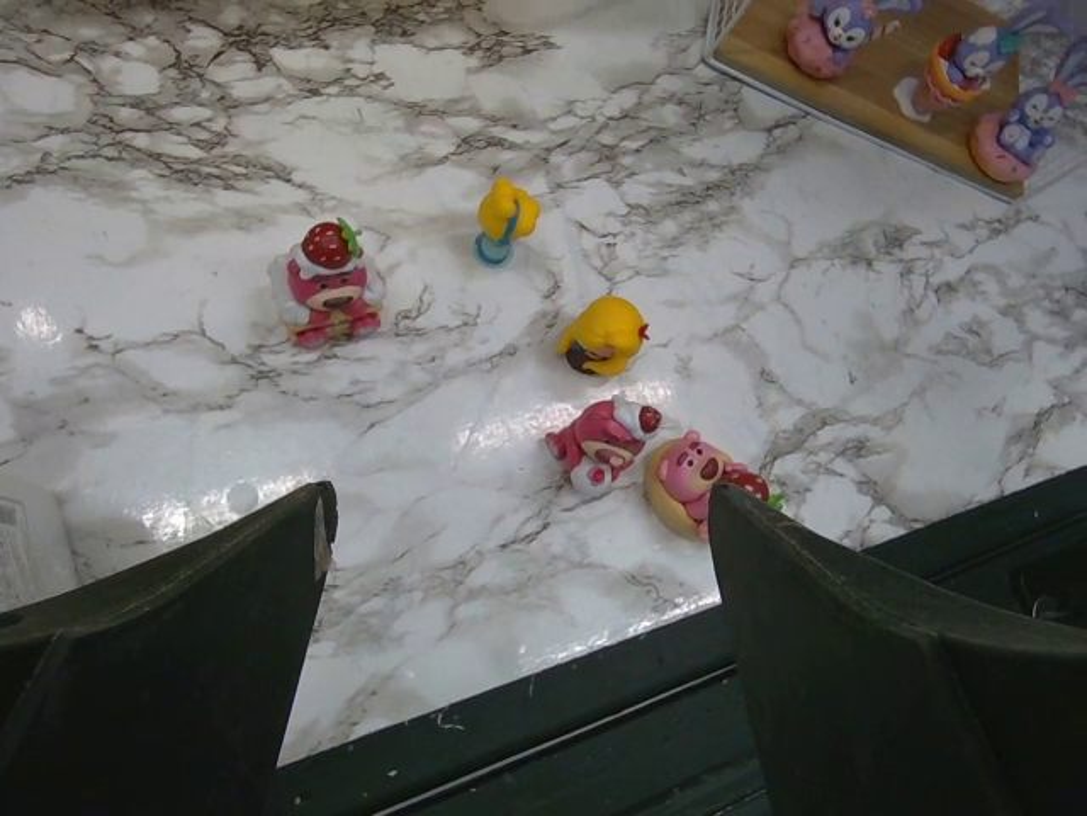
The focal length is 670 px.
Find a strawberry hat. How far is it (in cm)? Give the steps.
Pixel: (328, 245)
Edges: (298, 264), (359, 233)
Size in pixels = √((359 - 298)² + (264 - 233)²) = 68 px
Physical size ≈ 3.0 cm
Distance from the camera = focal length · physical size / size in pixels = 670 · 3.0 / 68 = 29.6 cm
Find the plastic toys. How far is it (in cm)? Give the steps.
Pixel: (607, 334)
Edges: (581, 314), (629, 362)
Size in pixels = √((629 - 581)² + (362 - 314)²) = 68 px
Physical size ≈ 3.6 cm
Distance from the camera = focal length · physical size / size in pixels = 670 · 3.6 / 68 = 35.5 cm
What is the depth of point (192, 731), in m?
0.09
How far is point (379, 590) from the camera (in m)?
0.33
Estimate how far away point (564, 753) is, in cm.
33.9
